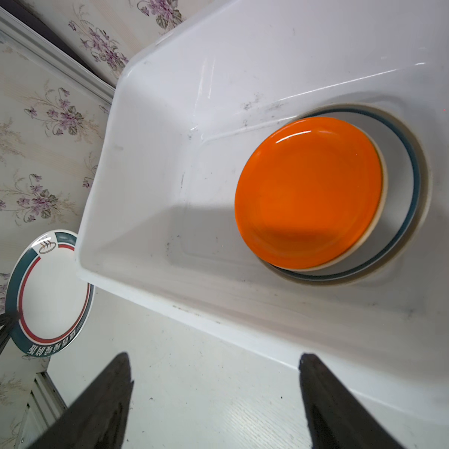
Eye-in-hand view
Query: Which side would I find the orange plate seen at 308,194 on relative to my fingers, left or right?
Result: Right.
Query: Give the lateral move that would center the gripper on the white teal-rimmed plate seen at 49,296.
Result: It's 26cm left.
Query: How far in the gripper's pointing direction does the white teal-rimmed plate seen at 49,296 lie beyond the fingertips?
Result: 25cm ahead.
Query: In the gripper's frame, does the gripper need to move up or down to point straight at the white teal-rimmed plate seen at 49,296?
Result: It's down.
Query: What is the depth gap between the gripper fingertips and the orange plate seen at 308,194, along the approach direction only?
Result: Roughly 19cm.
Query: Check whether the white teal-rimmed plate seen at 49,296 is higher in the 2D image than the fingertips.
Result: Yes.
